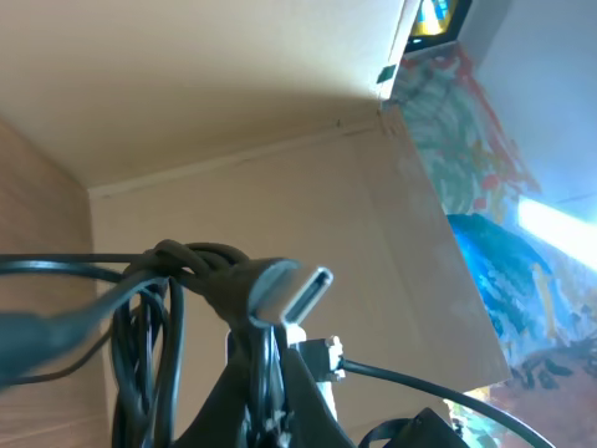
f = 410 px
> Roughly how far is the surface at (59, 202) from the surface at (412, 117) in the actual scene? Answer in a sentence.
As the crow flies, the surface at (59, 202) to the surface at (412, 117) is 231.6 centimeters.
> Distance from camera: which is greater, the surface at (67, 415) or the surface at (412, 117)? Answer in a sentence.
Seen from the camera, of the surface at (67, 415) and the surface at (412, 117) the further one is the surface at (412, 117).
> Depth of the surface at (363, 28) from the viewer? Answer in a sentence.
Relative to the camera, the surface at (363, 28) sits at a depth of 72.8 centimeters.
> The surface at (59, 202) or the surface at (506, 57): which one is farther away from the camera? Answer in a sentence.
Comparing how far the surface at (59, 202) and the surface at (506, 57) are from the camera, the farther is the surface at (506, 57).
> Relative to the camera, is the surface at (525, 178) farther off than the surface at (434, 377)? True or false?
True.
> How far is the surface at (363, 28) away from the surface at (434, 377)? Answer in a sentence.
The 3D distance between the surface at (363, 28) and the surface at (434, 377) comes to 66.5 centimeters.
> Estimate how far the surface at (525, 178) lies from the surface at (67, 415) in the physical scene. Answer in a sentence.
The vector from the surface at (67, 415) to the surface at (525, 178) has a length of 260.7 centimeters.
